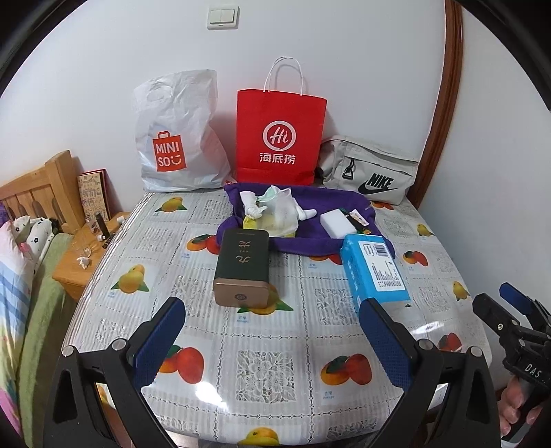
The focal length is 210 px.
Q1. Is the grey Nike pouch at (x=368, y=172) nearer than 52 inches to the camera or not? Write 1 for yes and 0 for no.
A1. 1

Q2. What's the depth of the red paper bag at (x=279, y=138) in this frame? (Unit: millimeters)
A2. 510 millimeters

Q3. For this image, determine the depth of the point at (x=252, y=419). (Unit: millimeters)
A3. 195 millimeters

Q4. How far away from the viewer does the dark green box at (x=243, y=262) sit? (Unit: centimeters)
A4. 31.2 centimeters

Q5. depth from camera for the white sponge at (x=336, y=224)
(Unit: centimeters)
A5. 44.6 centimeters

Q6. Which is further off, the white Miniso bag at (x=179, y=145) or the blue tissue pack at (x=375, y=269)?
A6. the white Miniso bag

